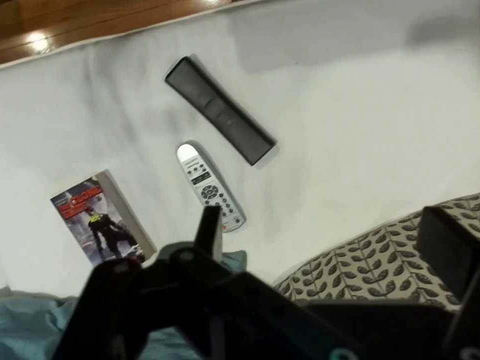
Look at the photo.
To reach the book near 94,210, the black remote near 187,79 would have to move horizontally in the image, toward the left.
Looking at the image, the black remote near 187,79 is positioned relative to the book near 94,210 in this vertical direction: up.
